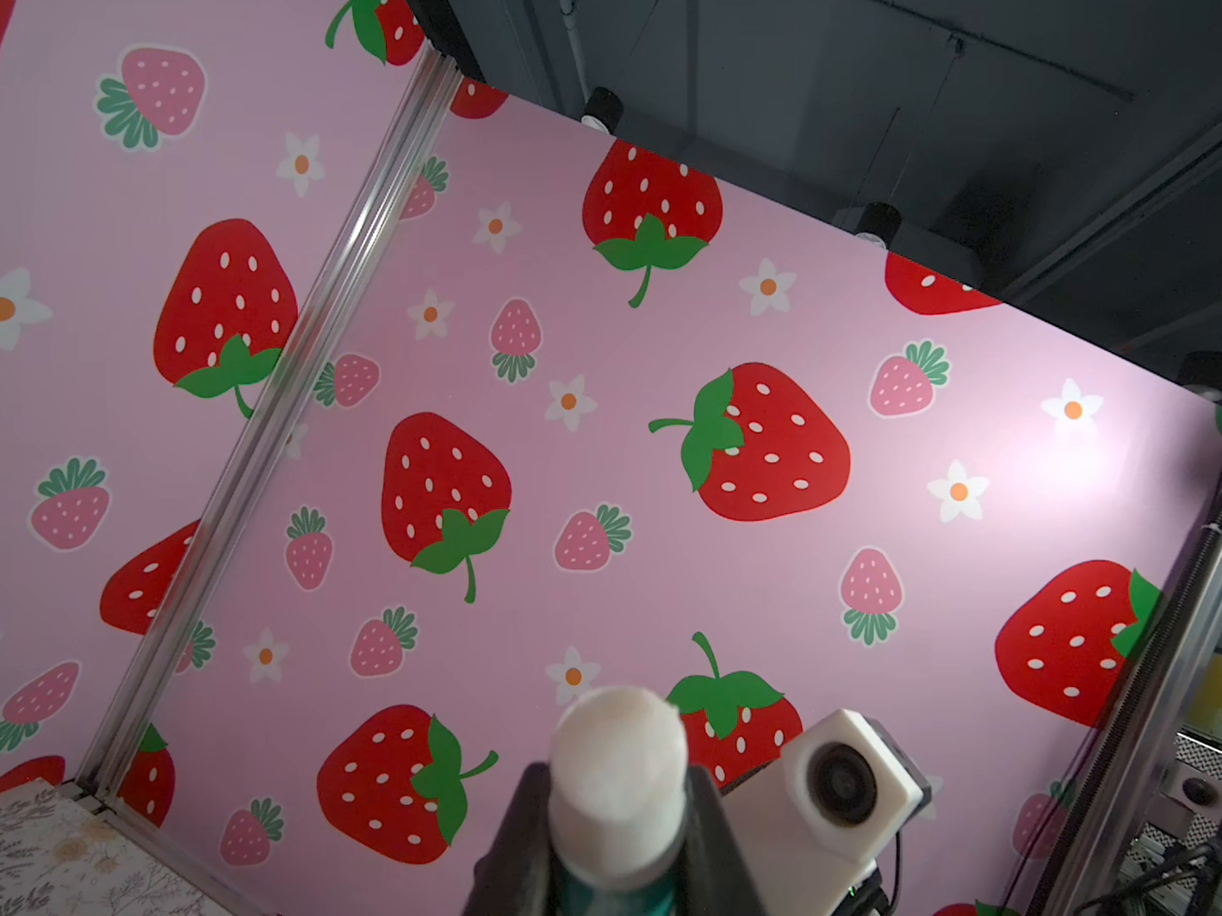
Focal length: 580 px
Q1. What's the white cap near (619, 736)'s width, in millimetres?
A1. 16 millimetres

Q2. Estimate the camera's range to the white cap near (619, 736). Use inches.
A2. 3 inches

